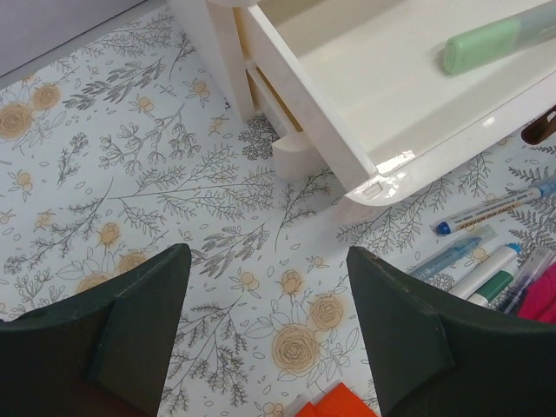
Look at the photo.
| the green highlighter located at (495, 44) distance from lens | 8.7 inches |
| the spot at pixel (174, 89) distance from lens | 13.4 inches |
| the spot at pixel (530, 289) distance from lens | 10.8 inches |
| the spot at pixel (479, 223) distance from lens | 11.8 inches |
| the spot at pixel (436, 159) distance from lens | 6.3 inches |
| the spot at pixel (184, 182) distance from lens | 12.6 inches |
